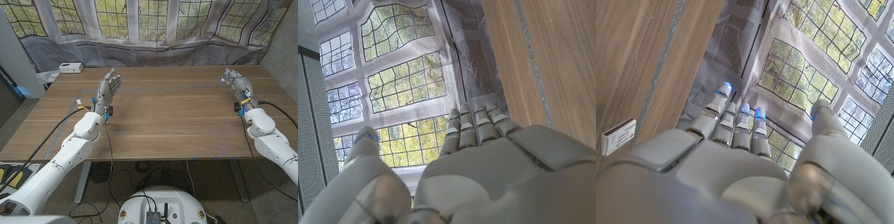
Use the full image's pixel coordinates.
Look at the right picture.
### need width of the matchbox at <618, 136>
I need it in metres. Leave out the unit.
0.035

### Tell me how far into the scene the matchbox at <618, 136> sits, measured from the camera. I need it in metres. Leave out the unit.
0.220

